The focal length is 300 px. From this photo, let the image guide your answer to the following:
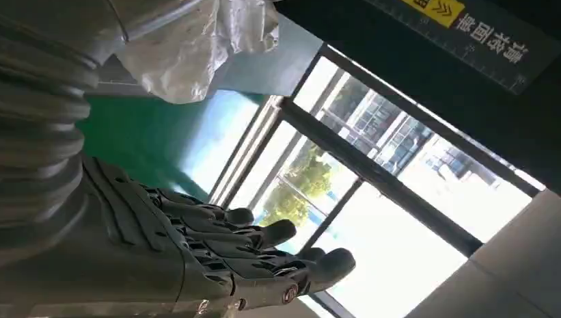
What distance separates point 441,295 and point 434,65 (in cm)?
308.6

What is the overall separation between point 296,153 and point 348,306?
1769 millimetres

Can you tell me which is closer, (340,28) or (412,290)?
(340,28)

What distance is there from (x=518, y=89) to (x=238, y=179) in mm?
3179

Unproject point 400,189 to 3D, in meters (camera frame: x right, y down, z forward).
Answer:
(1.169, 0.299, 2.852)

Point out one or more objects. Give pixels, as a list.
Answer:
- parcel (192,45)

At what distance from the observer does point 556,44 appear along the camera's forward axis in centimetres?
24.9

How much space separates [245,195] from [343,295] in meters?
1.559

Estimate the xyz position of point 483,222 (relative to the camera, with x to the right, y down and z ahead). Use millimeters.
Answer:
(1847, 579, 2636)

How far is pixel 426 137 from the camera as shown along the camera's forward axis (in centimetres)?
274.4

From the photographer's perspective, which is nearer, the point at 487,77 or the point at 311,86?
the point at 487,77

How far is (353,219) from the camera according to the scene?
309.1cm

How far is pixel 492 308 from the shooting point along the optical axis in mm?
2563

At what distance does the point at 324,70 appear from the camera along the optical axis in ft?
9.817

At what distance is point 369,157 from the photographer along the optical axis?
9.697 ft

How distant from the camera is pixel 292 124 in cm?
318.1

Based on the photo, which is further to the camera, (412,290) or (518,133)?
(412,290)

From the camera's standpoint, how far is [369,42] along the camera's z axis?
12.40 inches
